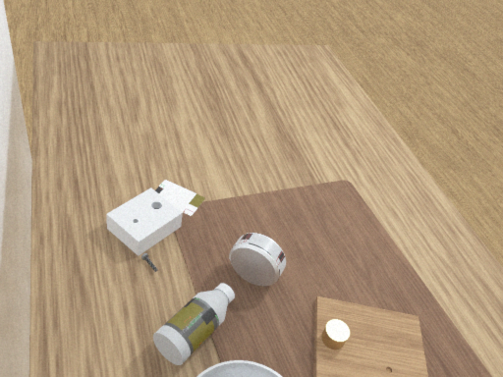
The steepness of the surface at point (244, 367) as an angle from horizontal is 76°.
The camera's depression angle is 43°.
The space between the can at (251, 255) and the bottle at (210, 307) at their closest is 0.05 metres.
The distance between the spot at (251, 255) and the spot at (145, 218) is 0.19 metres.
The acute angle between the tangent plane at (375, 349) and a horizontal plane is 0°.
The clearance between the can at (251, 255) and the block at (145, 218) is 0.11 metres.
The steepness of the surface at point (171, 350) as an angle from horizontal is 90°.
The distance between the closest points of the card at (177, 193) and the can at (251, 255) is 0.12 metres.
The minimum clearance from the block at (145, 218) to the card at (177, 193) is 0.01 metres.
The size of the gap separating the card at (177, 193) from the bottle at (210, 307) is 0.17 metres.
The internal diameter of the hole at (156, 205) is 0.02 metres.
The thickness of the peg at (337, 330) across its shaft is 0.03 metres.
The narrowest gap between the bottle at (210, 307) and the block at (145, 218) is 0.13 metres.
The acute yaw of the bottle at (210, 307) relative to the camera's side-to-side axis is 53°.
